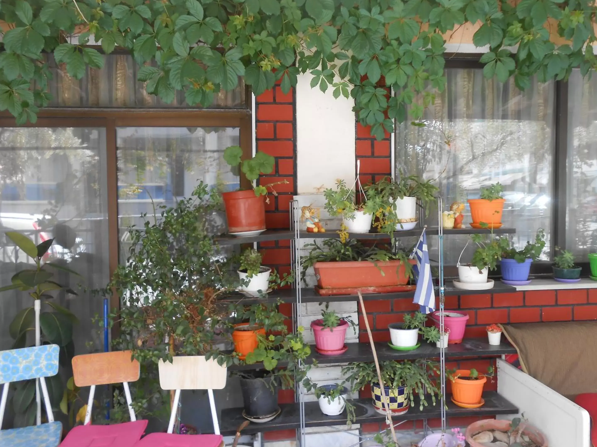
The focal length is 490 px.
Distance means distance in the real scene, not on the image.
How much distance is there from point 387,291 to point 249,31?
1.45 metres

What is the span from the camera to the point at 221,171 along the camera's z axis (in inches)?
111

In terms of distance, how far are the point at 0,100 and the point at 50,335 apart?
1.19 meters

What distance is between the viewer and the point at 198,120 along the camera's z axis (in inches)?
110

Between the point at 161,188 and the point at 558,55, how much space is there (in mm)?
2254

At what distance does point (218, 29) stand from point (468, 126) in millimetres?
1592

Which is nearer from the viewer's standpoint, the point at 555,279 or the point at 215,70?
the point at 215,70

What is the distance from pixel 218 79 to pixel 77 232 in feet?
4.12

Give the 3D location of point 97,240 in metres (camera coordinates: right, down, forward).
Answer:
(-1.15, 0.10, 2.79)

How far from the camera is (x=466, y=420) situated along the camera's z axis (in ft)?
9.32

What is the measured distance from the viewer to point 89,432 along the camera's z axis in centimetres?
218

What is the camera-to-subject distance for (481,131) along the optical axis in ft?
9.65

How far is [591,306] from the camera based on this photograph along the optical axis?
291 centimetres

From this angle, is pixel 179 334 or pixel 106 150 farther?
pixel 106 150

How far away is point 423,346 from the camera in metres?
2.57

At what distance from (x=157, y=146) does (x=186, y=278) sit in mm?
829

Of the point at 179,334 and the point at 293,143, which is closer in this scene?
the point at 179,334

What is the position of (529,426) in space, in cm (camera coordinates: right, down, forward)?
(114, 101, 241)

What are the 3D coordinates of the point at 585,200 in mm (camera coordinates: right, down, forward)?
(1779, -143, 3009)

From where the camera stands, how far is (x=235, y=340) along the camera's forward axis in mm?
2413

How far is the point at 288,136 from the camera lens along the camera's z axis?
2.69 metres
